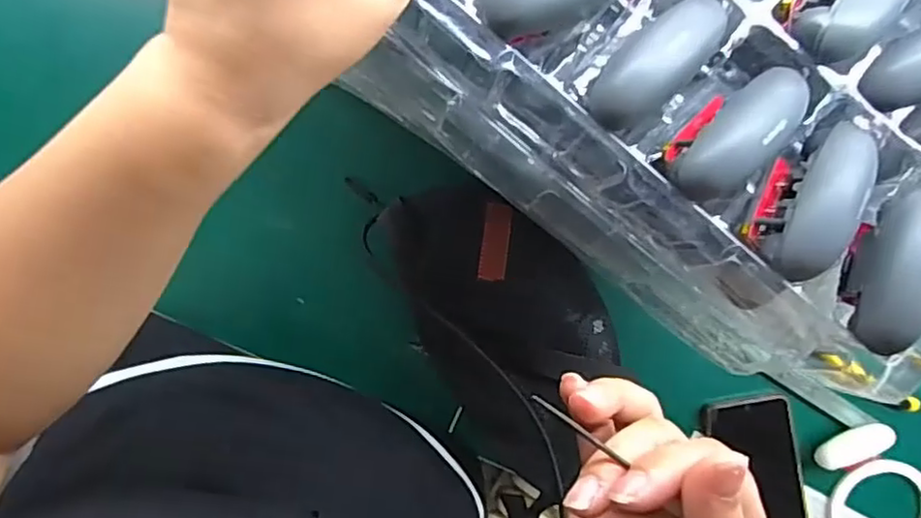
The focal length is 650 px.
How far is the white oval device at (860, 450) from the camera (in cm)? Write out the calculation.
Endpoints: (815, 463), (894, 430)
Physical size ≈ 7.9 cm
Apparent size = √((894 − 815)² + (463 − 430)²) = 86 px
Depth = focal length × physical size / apparent size = 650 × 7.9 / 86 = 59.7 cm
